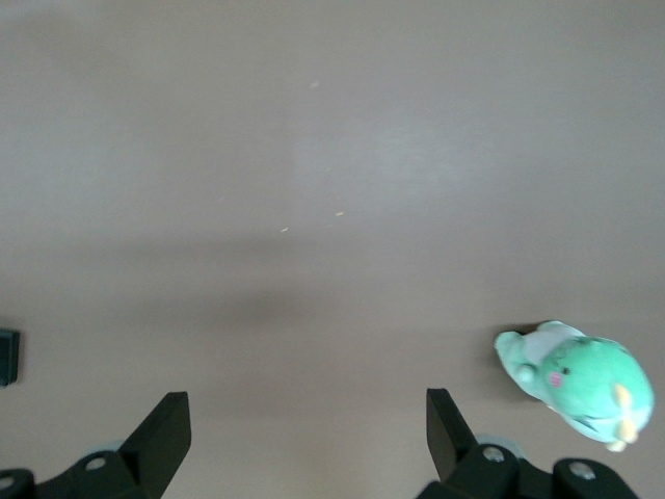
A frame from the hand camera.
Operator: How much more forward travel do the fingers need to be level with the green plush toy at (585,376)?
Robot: approx. 0.249 m
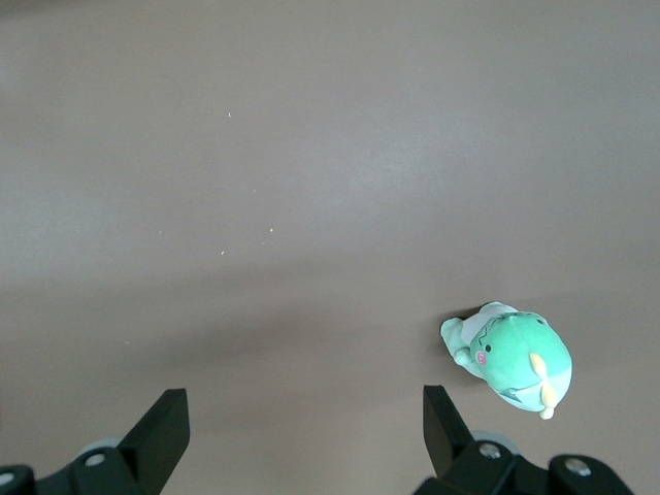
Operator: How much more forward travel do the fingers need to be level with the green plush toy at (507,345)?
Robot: approx. 0.266 m
